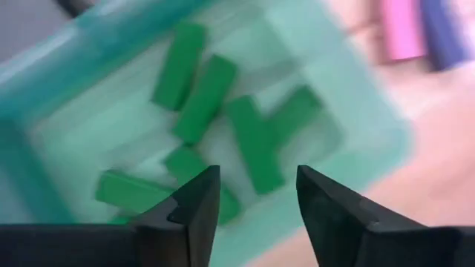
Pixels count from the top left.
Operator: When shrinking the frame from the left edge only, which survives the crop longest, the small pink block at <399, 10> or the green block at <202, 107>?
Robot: the small pink block
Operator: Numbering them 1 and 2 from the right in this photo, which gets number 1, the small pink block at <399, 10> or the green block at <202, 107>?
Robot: the small pink block
